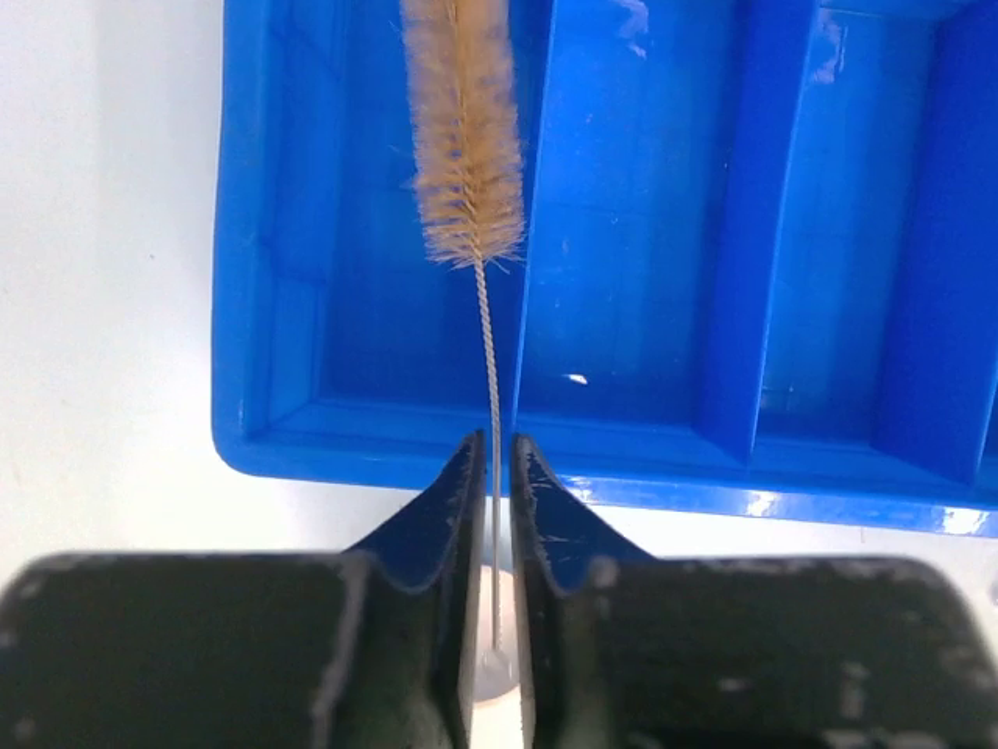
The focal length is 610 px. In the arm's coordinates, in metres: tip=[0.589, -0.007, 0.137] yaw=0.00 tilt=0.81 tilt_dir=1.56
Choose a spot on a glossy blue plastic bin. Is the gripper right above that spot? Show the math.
Glossy blue plastic bin: at (624, 473)
Where the gripper would land: (497, 401)
Error right in the picture ≈ 0.039 m
Error up in the picture ≈ -0.015 m
Picture right, in the arm's axes = (cos(yaw), sin(yaw)) = (cos(0.00), sin(0.00)) = (1.000, 0.000)
Picture up, in the arm's axes = (-sin(yaw), cos(yaw)) = (0.000, 1.000)
Move = error right × picture right + error up × picture up = 0.039 × (1.000, 0.000) + (-0.015) × (0.000, 1.000) = (0.039, -0.015) m
New position = tip + move = (0.589, -0.007) + (0.039, -0.015) = (0.628, -0.022) m
Length of the move = √(0.039² + (-0.015)²) = 0.042 m
Lined up (within 0.02 m)? 0.042 ≥ 0.02, so no
